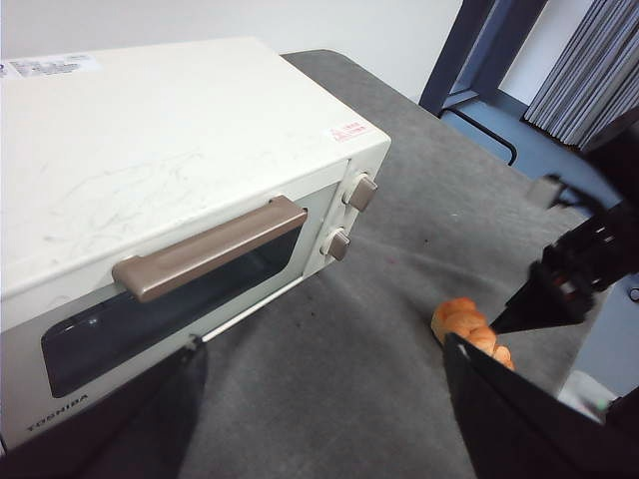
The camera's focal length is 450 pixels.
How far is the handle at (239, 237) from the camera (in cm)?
31.0
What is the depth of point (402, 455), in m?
0.430
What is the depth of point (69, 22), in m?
0.614
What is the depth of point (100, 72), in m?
0.370
